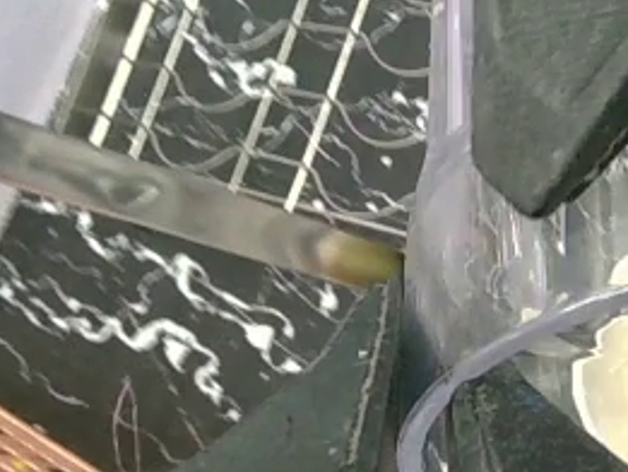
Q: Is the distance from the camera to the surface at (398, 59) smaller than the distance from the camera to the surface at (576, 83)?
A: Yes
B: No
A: B: No
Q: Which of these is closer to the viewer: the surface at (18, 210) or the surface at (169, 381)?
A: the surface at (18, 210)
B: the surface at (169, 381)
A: B: the surface at (169, 381)
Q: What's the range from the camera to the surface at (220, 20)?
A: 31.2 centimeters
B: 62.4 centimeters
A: B: 62.4 centimeters
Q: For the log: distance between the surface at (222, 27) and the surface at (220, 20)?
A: 0.6 centimeters.
